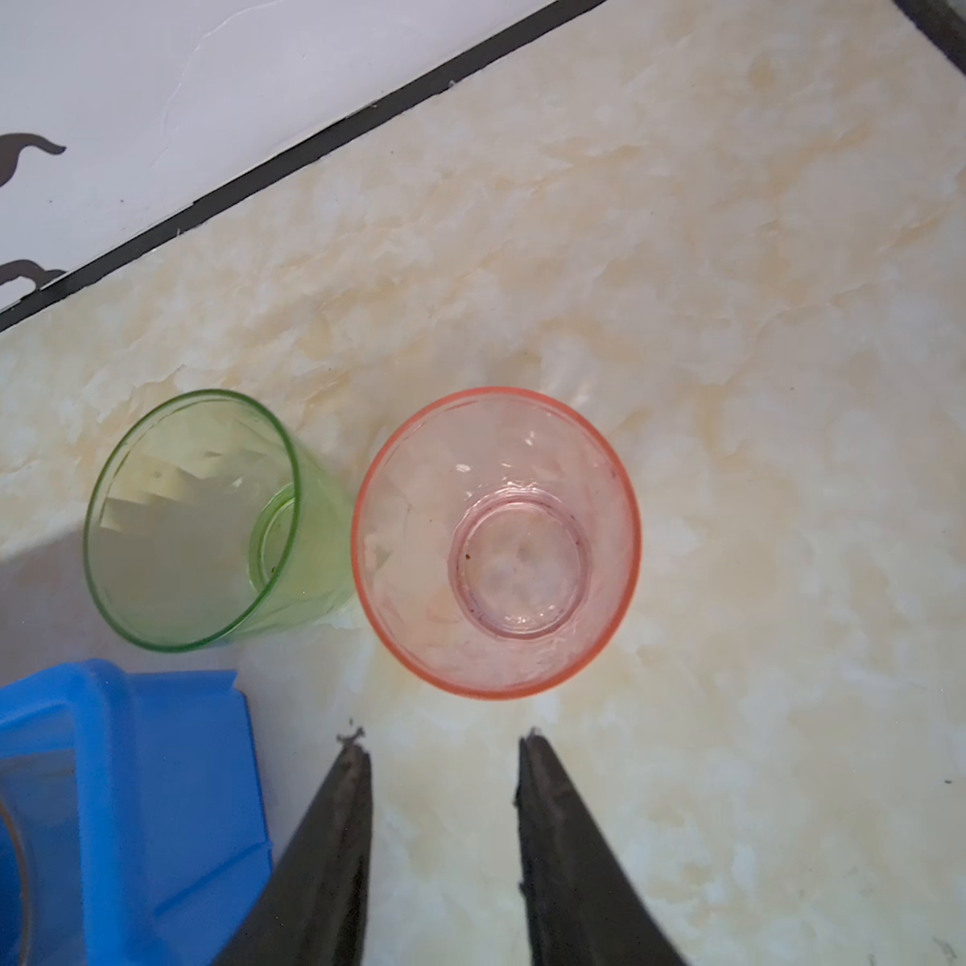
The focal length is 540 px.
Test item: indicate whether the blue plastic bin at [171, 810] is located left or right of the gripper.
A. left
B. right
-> A
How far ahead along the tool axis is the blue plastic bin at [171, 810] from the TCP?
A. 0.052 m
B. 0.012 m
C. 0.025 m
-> A
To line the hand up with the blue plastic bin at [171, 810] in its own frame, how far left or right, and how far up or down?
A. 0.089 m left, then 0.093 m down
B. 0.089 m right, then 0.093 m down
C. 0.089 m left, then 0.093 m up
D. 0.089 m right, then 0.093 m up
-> A
